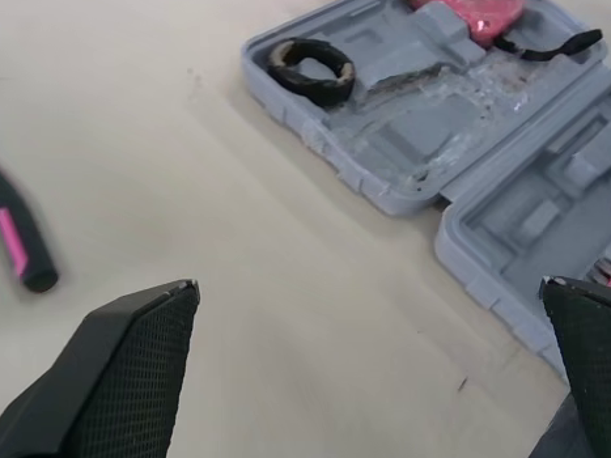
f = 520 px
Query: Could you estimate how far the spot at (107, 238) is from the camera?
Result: It's 0.210 m away.
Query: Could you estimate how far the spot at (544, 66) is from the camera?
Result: It's 0.303 m away.
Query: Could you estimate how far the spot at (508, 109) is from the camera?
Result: It's 0.275 m away.
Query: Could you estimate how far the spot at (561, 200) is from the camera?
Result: It's 0.241 m away.
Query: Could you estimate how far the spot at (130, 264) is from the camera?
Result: It's 0.205 m away.
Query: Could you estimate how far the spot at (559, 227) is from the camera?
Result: It's 0.233 m away.
